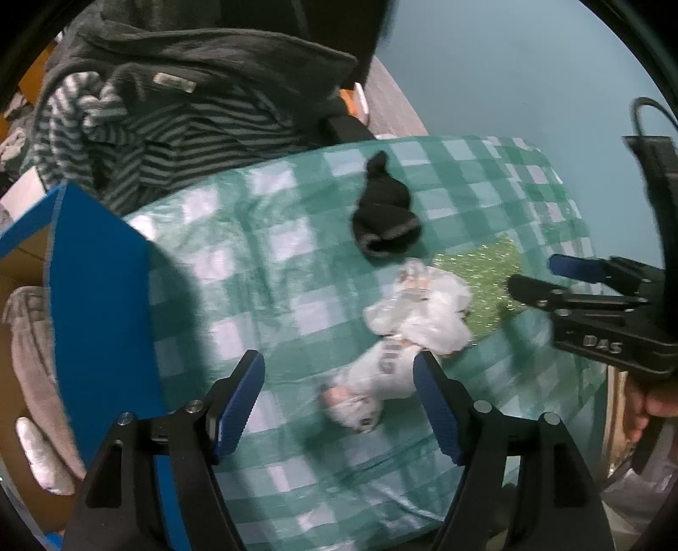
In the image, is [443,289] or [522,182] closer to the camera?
[443,289]

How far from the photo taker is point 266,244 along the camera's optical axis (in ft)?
0.649

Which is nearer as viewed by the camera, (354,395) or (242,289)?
(354,395)

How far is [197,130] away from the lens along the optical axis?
0.309m

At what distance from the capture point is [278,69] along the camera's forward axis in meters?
0.235

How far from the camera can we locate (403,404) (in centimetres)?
18.6

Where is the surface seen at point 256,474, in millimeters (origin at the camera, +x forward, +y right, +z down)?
(160, -65, 151)

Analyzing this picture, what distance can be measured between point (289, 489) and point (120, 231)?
239 millimetres

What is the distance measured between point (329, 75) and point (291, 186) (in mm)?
211

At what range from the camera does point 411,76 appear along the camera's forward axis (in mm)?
558

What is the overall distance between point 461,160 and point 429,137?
44 mm

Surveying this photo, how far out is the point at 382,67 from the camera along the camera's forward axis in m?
0.667

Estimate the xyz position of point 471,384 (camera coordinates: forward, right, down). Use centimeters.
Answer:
(19.5, 11.8, 8.6)

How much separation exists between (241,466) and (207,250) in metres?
0.177

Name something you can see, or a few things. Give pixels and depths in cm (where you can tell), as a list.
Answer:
- green checked tablecloth [263, 254]: 19.6 cm
- blue-walled cardboard box [93, 297]
- small white plush toy [373, 386]: 14.9 cm
- crumpled white plastic bag [420, 310]: 16.5 cm
- black sock [384, 212]: 17.4 cm

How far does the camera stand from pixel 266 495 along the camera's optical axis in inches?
6.16

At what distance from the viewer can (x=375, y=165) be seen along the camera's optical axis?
0.190m

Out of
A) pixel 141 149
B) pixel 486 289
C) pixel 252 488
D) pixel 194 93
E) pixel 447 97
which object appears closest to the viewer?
pixel 252 488
